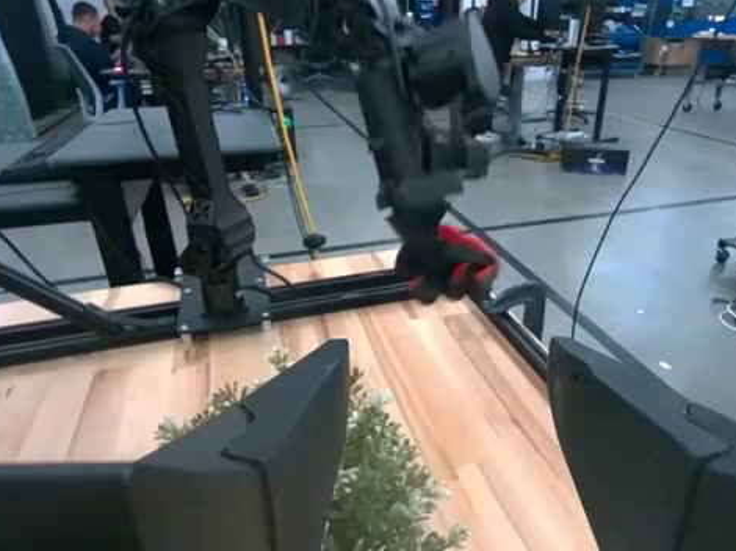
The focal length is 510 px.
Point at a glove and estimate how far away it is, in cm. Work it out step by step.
Position in the image: (448, 263)
Opposite edges: (396, 269), (496, 257)
Size in pixels = √((496 − 396)² + (269 − 257)²) = 101 px
Real size ≈ 10.4 cm
Distance from the camera = focal length × real size ÷ size in pixels = 510 × 10.4 ÷ 101 = 52.5 cm
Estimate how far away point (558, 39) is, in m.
4.523
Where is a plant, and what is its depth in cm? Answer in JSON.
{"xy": [389, 495], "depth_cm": 26.3}
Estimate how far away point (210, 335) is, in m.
0.703
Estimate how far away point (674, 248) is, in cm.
304.1
